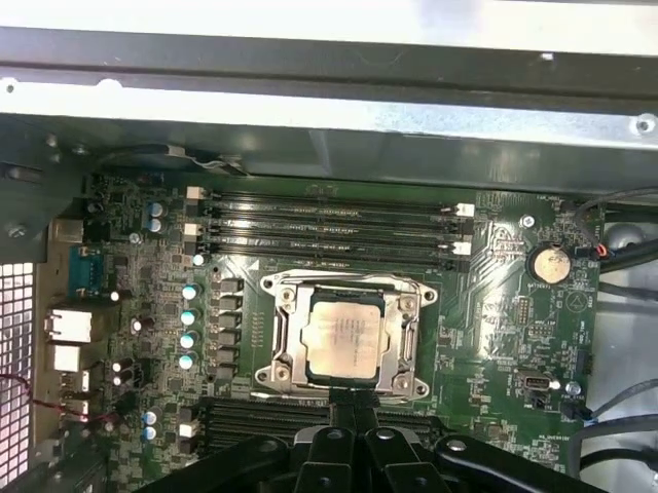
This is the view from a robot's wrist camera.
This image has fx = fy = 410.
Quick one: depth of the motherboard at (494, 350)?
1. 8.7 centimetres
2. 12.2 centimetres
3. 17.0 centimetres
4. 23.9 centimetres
4
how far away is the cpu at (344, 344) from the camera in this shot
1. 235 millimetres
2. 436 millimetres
1
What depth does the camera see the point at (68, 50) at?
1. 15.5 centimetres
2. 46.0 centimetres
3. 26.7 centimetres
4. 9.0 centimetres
4
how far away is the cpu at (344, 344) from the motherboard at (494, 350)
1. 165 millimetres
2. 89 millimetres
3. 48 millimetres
2
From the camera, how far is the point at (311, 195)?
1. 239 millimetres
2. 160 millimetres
1
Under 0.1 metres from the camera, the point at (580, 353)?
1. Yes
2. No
2
